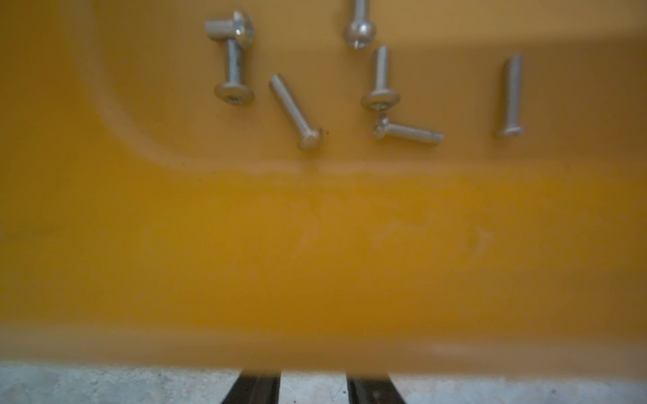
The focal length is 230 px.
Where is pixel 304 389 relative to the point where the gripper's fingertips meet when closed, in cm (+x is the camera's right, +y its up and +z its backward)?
(-0.6, -2.9, -1.1)

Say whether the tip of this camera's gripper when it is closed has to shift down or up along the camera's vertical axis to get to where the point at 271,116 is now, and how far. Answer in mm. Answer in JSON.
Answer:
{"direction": "up", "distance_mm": 78}

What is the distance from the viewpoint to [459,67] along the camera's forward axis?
0.067m

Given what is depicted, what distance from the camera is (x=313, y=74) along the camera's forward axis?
6.9 cm

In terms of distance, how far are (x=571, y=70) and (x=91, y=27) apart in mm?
143

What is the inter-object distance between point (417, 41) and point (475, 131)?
31 mm

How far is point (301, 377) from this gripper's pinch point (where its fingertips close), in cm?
2.5

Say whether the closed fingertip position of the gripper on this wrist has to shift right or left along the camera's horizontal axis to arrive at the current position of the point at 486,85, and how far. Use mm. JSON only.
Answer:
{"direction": "right", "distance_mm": 50}

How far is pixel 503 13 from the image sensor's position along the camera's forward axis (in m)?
0.063

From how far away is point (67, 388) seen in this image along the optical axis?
113mm

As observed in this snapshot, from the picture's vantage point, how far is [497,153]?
0.072m

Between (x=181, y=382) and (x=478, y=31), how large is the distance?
173 millimetres

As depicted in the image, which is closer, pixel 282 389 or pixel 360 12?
pixel 360 12

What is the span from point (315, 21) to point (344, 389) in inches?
5.38

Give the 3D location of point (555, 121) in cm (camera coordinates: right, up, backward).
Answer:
(7.3, 2.5, -6.9)

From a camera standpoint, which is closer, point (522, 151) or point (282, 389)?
point (522, 151)

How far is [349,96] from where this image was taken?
7.0cm

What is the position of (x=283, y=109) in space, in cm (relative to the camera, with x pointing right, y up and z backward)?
(-1.1, 2.9, -7.1)

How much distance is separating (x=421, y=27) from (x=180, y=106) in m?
0.077

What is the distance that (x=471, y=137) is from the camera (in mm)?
72

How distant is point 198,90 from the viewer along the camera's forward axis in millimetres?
72

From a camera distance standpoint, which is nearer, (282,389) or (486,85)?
(486,85)

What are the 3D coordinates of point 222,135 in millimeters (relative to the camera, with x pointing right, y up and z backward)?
(-31, 23, -75)

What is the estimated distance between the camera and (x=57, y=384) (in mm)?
113
